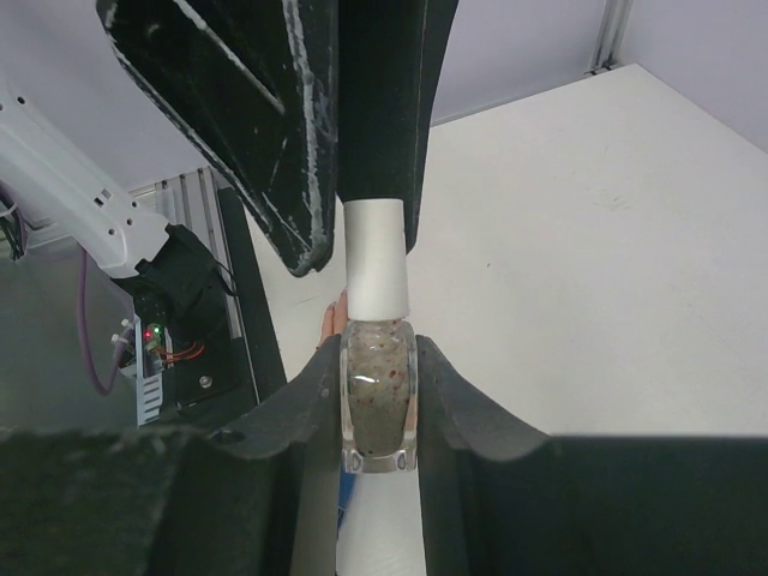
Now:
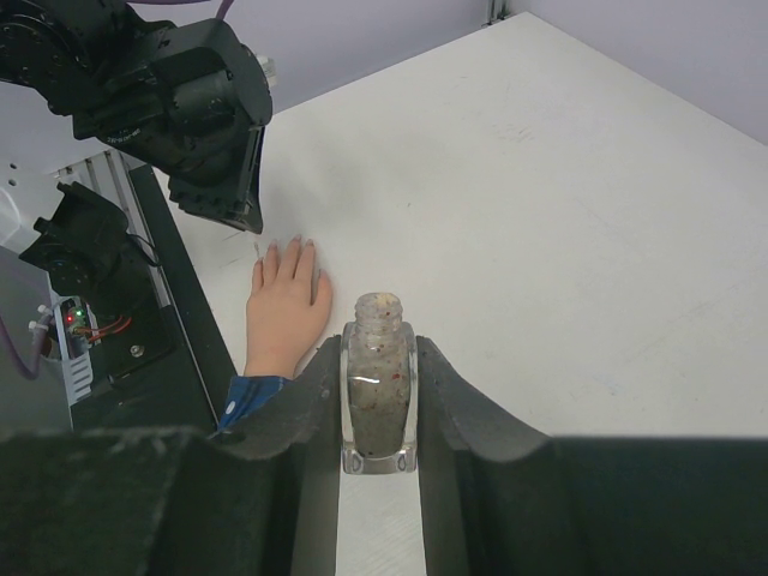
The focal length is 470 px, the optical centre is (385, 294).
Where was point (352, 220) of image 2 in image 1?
[428, 273]
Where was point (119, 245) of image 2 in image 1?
[203, 285]
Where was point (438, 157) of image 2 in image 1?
[524, 217]
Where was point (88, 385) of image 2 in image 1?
[157, 408]
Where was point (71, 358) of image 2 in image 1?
[145, 376]
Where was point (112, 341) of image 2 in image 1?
[183, 368]
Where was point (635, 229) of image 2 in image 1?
[735, 328]
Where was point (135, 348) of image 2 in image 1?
[204, 379]
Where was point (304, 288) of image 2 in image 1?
hidden
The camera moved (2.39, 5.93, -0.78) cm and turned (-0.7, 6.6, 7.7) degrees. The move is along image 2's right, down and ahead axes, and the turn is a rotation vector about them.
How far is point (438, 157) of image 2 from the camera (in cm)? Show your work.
Match in image 1: (524, 217)
Lens distortion: small
Without the rotation = (524, 217) rotated by (0.7, -6.6, -7.7) degrees = (456, 199)
Shift in y = 199 - 157 = 42 px
Pixels from centre = 199 - 294 = -95 px
Depth = (focal length * move down - pixels from centre * move ahead) / shift = (470 * 5.93 - (-95) * (-0.78)) / 42 = (2787.1 - 74.1) / 42 = 2713 / 42 = 64.6 cm
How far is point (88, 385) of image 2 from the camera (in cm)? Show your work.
Match in image 1: (157, 408)
Lens distortion: small
Without the rotation = (157, 408) rotated by (0.7, -6.6, -7.7) degrees = (106, 444)
Shift in y = 444 - 385 = 59 px
Pixels from centre = 444 - 294 = 150 px
Depth = (focal length * move down - pixels from centre * move ahead) / shift = (470 * 5.93 - 150 * (-0.78)) / 59 = (2787.1 - (-117)) / 59 = 2904.1 / 59 = 49.2 cm
